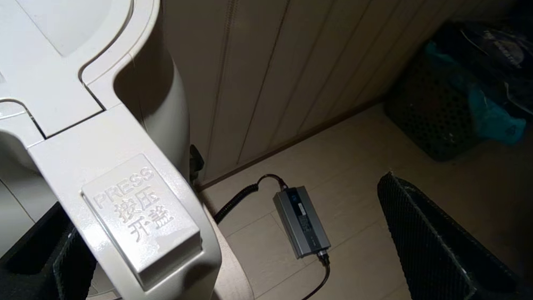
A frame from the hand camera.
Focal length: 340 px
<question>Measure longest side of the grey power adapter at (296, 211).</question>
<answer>22.8 cm</answer>
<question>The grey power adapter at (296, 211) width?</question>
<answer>11.0 cm</answer>
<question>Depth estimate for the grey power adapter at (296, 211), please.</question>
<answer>110.1 cm</answer>
